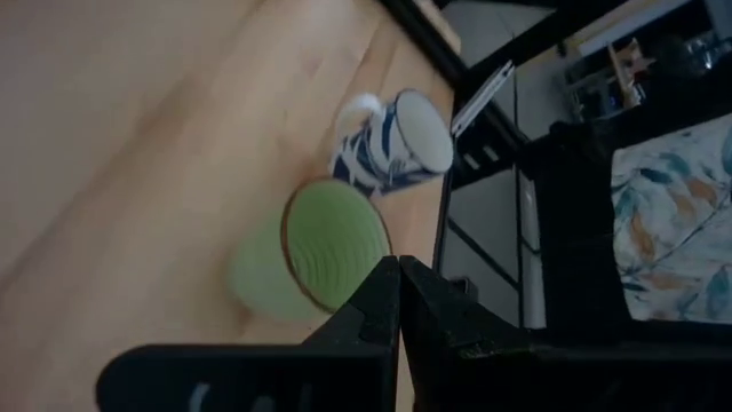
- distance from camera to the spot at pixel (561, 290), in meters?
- 2.668 m.
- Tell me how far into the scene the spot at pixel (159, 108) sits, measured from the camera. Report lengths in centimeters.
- 28.7 cm.
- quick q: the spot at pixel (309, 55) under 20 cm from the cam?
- No.
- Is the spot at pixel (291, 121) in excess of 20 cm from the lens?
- Yes.
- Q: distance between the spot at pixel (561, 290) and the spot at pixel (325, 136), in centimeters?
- 276.1 cm.
